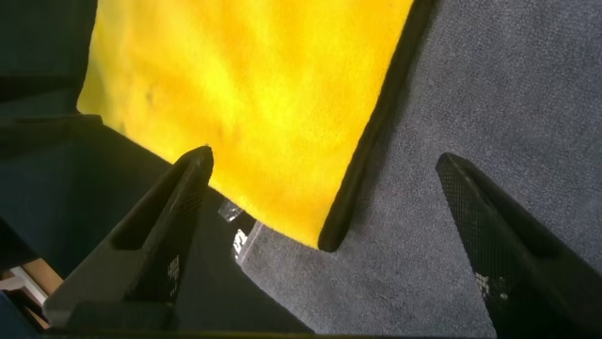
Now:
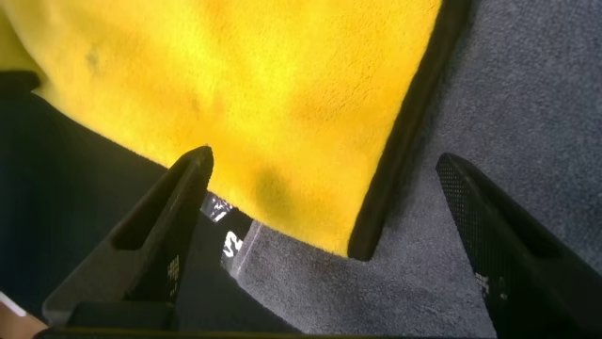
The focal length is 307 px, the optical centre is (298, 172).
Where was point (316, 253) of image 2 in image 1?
[300, 248]
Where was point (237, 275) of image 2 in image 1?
[241, 262]
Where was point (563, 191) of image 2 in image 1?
hidden
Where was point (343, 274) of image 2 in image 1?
[320, 266]
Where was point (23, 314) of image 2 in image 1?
hidden
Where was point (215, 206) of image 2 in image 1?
[230, 209]
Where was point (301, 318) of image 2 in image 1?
[287, 298]
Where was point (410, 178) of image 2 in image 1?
[369, 195]
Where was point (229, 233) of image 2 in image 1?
[239, 231]
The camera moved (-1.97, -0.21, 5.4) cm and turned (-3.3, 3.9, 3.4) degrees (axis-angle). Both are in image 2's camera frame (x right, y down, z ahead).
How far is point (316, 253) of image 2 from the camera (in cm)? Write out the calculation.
In image 1: (300, 248)
Lens distortion: small
Corrected for the turn = (300, 248) rotated by (3.3, -3.9, -3.4) degrees = (283, 230)
Shift in x = 283 - 316 = -33 px
Pixels from centre = 283 - 298 = -15 px
Depth = (focal length · move right - pixels from centre · move ahead) / shift = (307 · (-1.97) - (-15) · 5.4) / (-33) = (-604.79 - (-81)) / (-33) = -523.79 / (-33) = 15.9 cm
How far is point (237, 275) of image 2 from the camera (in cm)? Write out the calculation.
In image 1: (241, 262)
Lens distortion: small
Corrected for the turn = (241, 262) rotated by (3.3, -3.9, -3.4) degrees = (225, 248)
Shift in y = 248 - 275 = -27 px
Pixels from centre = 248 - 172 = 76 px
Depth = (focal length · move down - pixels from centre · move ahead) / shift = (307 · (-0.21) - 76 · 5.4) / (-27) = (-64.47 - 410.4) / (-27) = -474.87 / (-27) = 17.6 cm
